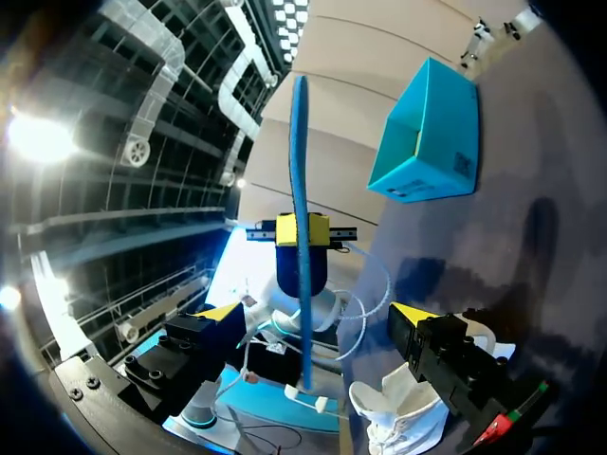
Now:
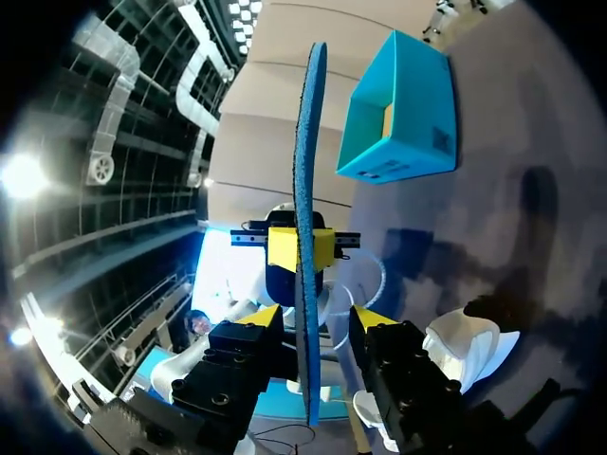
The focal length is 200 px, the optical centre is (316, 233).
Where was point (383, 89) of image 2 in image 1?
[416, 112]
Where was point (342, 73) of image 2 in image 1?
[383, 93]
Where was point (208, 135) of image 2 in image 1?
[246, 137]
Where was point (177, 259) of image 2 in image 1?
[199, 252]
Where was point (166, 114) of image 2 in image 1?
[207, 110]
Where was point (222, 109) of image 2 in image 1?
[264, 114]
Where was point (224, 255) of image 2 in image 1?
[246, 254]
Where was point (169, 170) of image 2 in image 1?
[203, 165]
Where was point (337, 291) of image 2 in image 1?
[351, 303]
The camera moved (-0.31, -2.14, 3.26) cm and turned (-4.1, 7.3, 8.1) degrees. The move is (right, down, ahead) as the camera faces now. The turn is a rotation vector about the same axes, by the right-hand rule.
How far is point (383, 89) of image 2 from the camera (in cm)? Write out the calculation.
Same point in image 1: (416, 112)
Lens distortion: too large to triangulate
Depth ≈ 47.2 cm
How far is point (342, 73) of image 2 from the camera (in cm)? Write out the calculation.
Same point in image 1: (383, 93)
Lens distortion: too large to triangulate
Depth ≈ 160.3 cm
